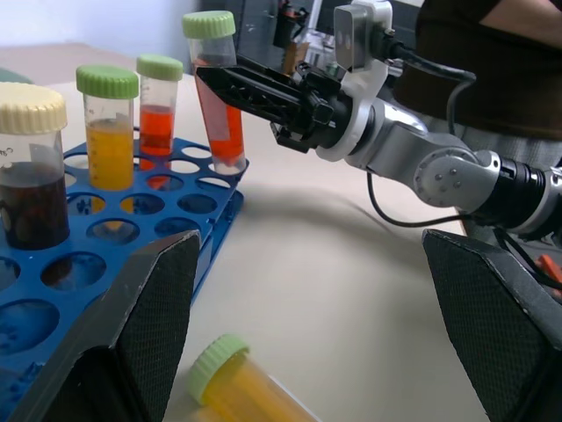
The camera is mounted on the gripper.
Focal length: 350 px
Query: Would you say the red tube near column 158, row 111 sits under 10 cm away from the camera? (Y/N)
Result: N
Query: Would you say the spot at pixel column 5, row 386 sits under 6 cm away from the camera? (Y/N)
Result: N
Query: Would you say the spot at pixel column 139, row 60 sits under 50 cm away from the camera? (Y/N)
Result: Y
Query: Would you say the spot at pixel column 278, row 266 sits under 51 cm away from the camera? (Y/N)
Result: Y
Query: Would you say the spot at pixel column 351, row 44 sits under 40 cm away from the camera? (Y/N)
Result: Y
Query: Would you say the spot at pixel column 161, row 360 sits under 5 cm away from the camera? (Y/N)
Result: N
